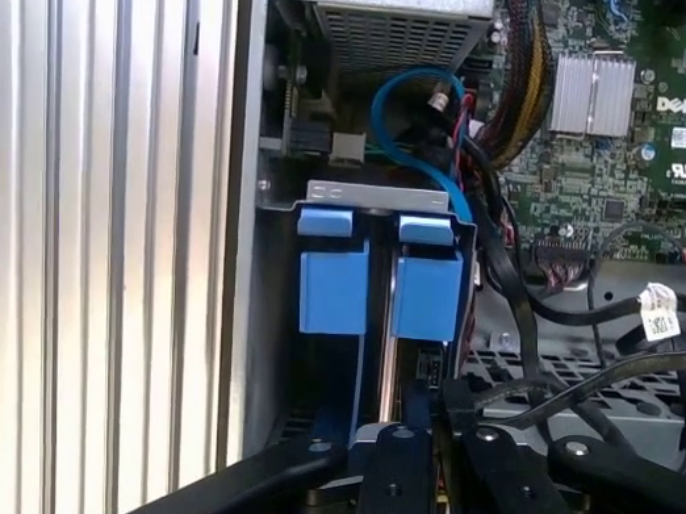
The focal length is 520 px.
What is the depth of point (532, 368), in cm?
22.1
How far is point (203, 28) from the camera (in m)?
0.308
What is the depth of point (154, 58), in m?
0.309
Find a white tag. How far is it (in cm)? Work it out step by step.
Pixel: (657, 300)
Endpoints: (655, 283), (662, 338)
Apparent size = sqrt((662 - 655)**2 + (338 - 283)**2) = 55 px
Actual size ~ 2.1 cm
Depth = focal length * actual size / apparent size = 520 * 2.1 / 55 = 19.9 cm
